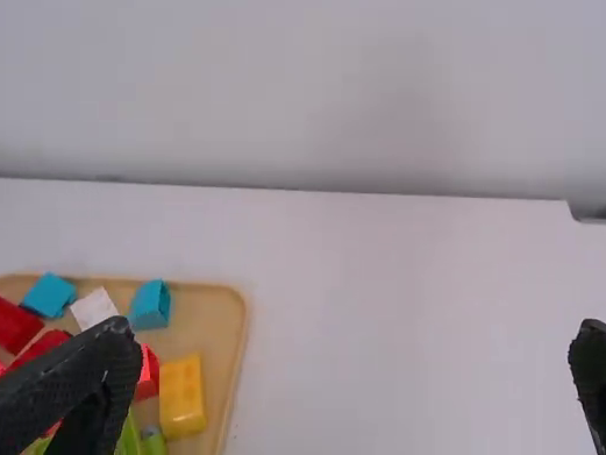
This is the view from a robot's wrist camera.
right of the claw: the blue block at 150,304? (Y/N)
N
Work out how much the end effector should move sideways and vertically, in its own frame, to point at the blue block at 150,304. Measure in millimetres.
left: 176, then down: 199
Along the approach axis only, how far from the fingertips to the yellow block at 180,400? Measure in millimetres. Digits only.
169
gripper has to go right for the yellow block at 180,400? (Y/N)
N
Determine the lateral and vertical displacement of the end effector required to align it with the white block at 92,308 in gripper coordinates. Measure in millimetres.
left: 236, then down: 213
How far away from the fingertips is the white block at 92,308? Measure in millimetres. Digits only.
402
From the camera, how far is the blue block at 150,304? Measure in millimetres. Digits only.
396
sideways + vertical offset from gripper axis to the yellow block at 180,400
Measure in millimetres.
left: 133, then down: 235
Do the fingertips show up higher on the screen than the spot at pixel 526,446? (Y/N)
Y
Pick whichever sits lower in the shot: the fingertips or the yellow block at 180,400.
the yellow block at 180,400
